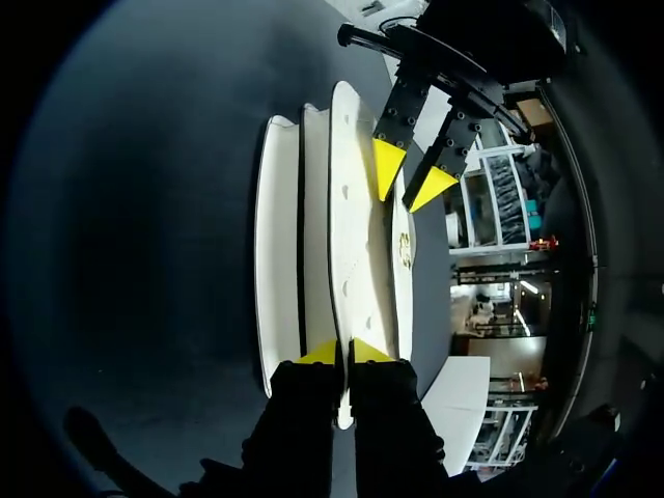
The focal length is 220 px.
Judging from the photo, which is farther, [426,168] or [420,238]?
[420,238]

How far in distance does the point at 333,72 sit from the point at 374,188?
0.695 ft

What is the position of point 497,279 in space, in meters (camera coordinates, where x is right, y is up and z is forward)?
(1.639, -0.237, 1.914)

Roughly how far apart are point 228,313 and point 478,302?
4.25 m

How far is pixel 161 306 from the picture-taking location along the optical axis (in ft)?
0.26

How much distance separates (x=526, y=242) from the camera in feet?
5.79

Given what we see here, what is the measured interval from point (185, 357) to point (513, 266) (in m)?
2.53

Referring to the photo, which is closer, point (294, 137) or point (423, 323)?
point (294, 137)

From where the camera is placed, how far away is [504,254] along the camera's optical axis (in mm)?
2067

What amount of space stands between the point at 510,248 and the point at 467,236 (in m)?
0.56

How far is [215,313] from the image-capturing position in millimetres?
102

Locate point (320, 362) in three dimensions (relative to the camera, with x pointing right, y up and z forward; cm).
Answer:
(-1.0, -4.4, 8.3)

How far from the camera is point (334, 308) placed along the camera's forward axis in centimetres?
9.9

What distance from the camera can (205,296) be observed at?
99 millimetres

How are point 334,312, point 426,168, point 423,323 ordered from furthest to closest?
point 423,323 → point 426,168 → point 334,312

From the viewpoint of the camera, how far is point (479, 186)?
2231 millimetres

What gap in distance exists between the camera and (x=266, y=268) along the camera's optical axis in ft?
0.42

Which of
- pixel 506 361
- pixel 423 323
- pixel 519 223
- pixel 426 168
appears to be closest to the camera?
pixel 426 168

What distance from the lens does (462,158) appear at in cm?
12.9

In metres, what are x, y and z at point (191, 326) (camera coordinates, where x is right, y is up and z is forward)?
(-0.079, -0.036, 0.090)

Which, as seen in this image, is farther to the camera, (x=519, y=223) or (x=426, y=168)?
(x=519, y=223)

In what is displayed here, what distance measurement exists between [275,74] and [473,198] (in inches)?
108.67

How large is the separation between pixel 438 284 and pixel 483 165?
249.3 centimetres
